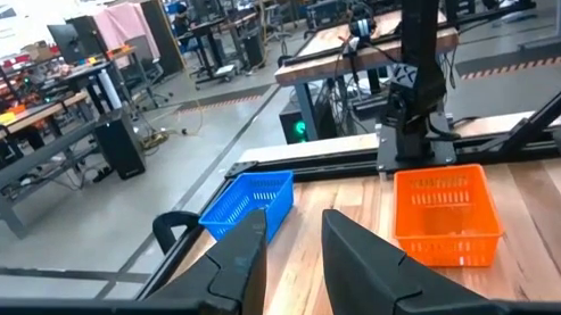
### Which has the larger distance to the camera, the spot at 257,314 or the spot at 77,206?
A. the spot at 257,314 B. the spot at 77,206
B

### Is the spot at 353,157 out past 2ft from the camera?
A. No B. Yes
B

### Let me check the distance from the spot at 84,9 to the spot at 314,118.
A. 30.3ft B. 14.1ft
B

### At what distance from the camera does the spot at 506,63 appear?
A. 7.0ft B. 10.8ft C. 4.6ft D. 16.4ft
B

